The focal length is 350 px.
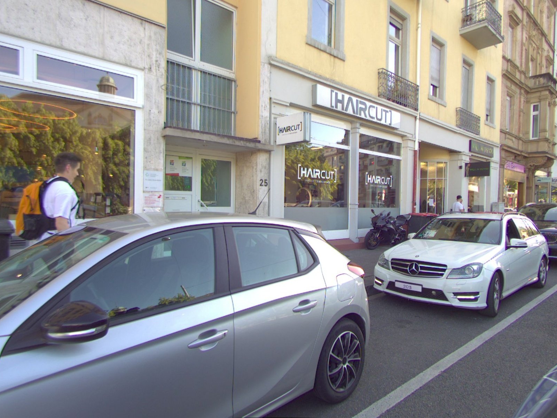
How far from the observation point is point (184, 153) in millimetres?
7457

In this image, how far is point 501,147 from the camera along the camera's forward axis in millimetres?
18169

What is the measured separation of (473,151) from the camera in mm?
15611

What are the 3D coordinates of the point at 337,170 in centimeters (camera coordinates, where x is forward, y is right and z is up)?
(977, 165, 105)

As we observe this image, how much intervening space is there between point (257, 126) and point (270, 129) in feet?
1.22

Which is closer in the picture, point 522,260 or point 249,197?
point 522,260

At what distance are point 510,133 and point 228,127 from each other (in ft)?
57.1

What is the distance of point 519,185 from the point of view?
20.4m

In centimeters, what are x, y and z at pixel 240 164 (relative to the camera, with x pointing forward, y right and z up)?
(824, -93, 102)

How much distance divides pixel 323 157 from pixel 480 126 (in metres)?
7.40

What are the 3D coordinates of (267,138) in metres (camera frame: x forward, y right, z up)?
(7.80, -0.26, 1.53)

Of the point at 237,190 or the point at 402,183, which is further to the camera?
the point at 402,183

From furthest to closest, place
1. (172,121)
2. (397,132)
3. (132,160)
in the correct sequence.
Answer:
1. (397,132)
2. (172,121)
3. (132,160)

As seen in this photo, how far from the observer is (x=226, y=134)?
26.5 feet

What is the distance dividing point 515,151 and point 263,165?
59.9ft

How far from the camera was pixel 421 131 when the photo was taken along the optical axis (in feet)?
41.1

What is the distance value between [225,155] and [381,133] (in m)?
5.59

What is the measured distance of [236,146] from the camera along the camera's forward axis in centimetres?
765

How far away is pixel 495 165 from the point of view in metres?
17.7

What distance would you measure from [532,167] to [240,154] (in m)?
21.8

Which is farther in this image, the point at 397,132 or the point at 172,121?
the point at 397,132

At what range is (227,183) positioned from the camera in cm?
863

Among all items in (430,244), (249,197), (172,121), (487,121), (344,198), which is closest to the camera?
(430,244)
